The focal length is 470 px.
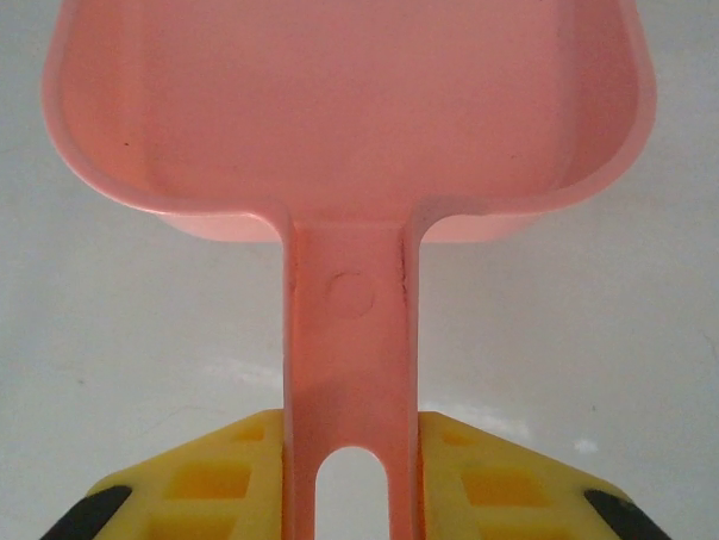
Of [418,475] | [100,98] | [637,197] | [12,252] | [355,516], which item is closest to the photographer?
[418,475]

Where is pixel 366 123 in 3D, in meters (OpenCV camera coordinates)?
(0.002, -0.039, 0.126)

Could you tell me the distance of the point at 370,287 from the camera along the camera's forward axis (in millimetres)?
84

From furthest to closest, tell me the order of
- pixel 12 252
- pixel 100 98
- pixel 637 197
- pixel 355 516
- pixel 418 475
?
pixel 12 252 > pixel 355 516 > pixel 637 197 > pixel 100 98 > pixel 418 475

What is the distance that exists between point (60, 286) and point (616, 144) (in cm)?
23.5

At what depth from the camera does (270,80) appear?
12.5cm

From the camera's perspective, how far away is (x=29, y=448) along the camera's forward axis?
0.800 ft

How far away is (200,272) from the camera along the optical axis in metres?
0.201

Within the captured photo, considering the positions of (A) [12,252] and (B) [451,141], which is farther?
(A) [12,252]

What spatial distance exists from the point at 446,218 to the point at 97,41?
0.317 feet

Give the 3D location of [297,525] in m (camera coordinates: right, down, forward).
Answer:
(-0.010, 0.042, 0.077)

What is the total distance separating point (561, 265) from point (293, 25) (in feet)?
0.387

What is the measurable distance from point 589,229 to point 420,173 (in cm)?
7.5

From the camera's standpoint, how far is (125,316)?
0.704ft

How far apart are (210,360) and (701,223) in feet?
0.641

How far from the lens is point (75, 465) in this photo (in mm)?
238

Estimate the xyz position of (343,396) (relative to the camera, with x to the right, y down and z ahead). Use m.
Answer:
(-0.003, 0.022, 0.083)

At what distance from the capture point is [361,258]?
85 millimetres

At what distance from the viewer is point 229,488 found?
0.072 metres

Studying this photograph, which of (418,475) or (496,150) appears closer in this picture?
(418,475)

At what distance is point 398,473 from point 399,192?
0.236 feet

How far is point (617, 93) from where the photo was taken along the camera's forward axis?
10.5 cm

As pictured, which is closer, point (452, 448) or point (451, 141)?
point (452, 448)
